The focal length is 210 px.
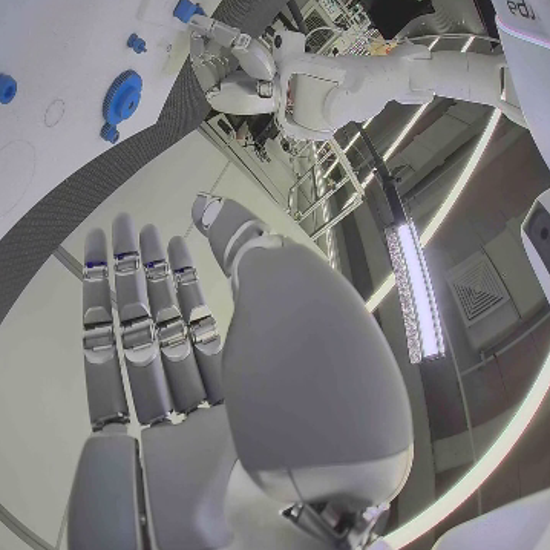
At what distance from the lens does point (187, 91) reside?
353 millimetres

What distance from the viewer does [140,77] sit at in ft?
0.552

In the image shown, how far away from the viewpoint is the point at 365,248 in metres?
2.279

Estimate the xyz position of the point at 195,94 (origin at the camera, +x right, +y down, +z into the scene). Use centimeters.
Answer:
(-18.2, -35.6, 40.4)

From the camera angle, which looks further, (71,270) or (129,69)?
(71,270)

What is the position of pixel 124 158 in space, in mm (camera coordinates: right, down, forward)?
(-275, -180, 296)

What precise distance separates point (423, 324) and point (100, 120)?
79.6 cm

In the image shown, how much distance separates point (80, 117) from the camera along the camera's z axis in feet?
0.412

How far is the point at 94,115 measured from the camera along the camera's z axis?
146 millimetres

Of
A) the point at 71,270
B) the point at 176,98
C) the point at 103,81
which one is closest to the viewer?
the point at 103,81

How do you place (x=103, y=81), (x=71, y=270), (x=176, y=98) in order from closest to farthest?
(x=103, y=81) < (x=176, y=98) < (x=71, y=270)

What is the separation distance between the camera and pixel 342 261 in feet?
8.083

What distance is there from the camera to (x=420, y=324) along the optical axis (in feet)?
1.765

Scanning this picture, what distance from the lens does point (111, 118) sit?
16.3 cm

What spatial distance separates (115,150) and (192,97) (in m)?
0.245

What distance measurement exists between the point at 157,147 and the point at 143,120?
18.1cm

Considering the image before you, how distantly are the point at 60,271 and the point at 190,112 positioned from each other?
73.4cm

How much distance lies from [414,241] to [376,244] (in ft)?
5.750

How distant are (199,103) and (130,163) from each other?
0.266 m

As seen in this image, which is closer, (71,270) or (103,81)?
(103,81)

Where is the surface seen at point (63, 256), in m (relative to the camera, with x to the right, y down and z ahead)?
(-0.857, -0.067, 0.556)

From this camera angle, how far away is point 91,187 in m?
0.237
